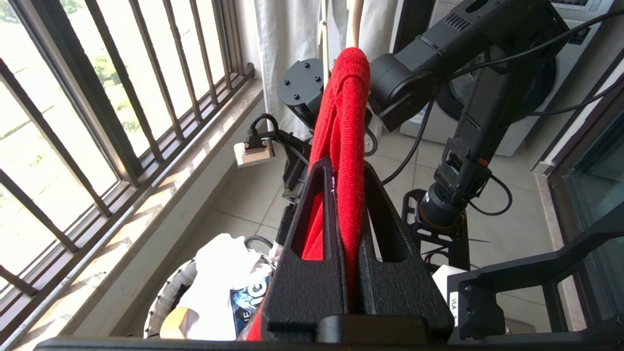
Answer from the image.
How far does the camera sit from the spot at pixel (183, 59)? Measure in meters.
1.109 metres
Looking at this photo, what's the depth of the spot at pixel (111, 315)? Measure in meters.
0.959 metres
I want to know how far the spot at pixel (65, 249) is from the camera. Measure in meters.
0.867 metres
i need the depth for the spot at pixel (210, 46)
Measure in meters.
1.269 metres
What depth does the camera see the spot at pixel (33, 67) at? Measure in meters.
0.757 metres
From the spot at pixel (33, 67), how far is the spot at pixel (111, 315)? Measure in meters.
0.715 metres
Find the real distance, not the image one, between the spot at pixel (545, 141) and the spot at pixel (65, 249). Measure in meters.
1.983 metres
